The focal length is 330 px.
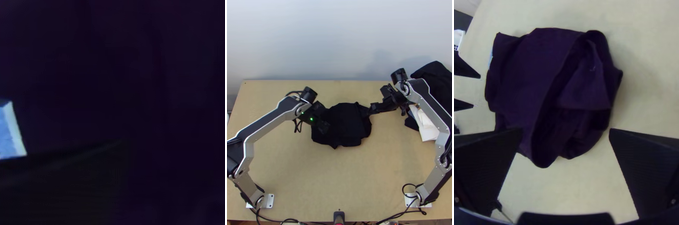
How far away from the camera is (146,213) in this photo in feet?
0.594

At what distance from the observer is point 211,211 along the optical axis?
0.594ft

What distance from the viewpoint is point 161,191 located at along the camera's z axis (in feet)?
0.592

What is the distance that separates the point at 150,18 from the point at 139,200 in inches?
3.94

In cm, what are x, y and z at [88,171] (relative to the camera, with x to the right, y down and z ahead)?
(-0.7, 1.6, 9.0)

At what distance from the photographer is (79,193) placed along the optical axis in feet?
0.282

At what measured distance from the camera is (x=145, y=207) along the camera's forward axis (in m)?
0.181

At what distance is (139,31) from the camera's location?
0.174m

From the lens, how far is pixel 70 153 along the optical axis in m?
0.084

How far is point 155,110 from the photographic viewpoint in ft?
0.583

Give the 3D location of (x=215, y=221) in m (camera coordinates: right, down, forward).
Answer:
(0.057, 0.066, 0.183)

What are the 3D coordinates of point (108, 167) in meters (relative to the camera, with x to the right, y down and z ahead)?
(-0.002, 0.017, 0.102)

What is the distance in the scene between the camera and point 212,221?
183 mm
